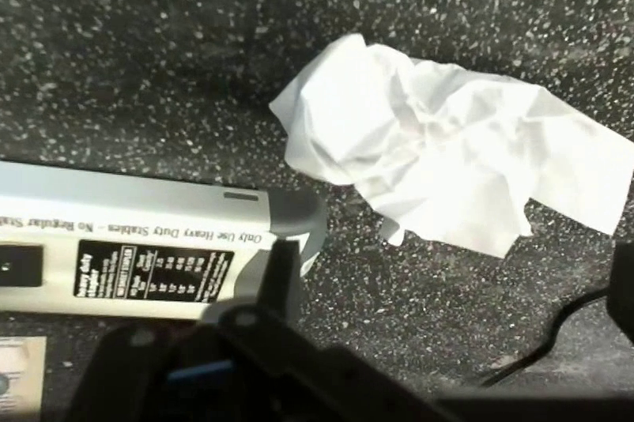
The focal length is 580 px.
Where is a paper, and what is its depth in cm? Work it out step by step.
Pixel: (455, 142)
Opposite edges: (271, 109), (623, 208)
Size in pixels = √((623 - 271)² + (208 - 109)²) = 366 px
True size ≈ 13.9 cm
Distance = focal length · true size / size in pixels = 580 · 13.9 / 366 = 22.0 cm
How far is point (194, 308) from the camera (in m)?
0.281
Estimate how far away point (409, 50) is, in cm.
22.2
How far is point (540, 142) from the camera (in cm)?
21.4
